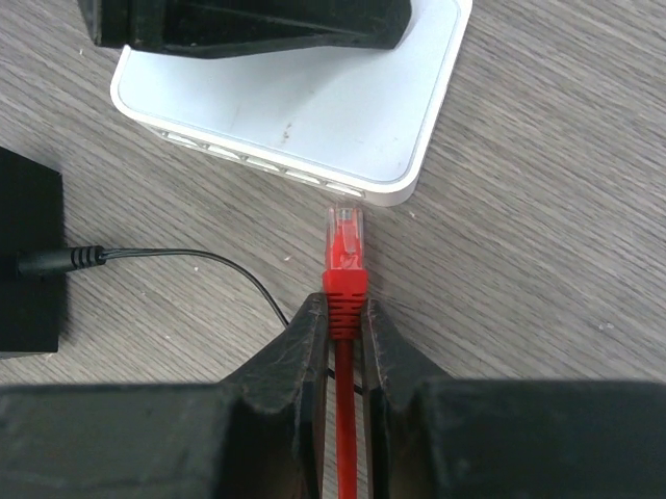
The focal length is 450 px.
(1) the depth at pixel column 654, row 59? (Unit: inches)
Solution: The estimated depth of pixel column 654, row 59 from the camera is 6 inches.
(2) Let me know the depth of pixel column 191, row 78. (Unit: inches)
Solution: The distance from the camera to pixel column 191, row 78 is 6 inches.
(3) Range to pixel column 90, row 325? (Unit: inches)
Solution: The estimated depth of pixel column 90, row 325 from the camera is 6 inches.
(4) Depth reading at pixel column 186, row 142? (Unit: inches)
Solution: From where the picture was taken, pixel column 186, row 142 is about 6 inches away.
(5) What's the z-distance of pixel column 151, row 351 from the camera? (Unit: inches)
Solution: Pixel column 151, row 351 is at a depth of 6 inches.
(6) I'm checking: pixel column 366, row 95 further than 2.4 inches from the camera? Yes or no?
Solution: Yes.
(7) What distance is pixel column 462, row 198 from the camera at? (Unit: inches)
Solution: The camera is separated from pixel column 462, row 198 by 6 inches.
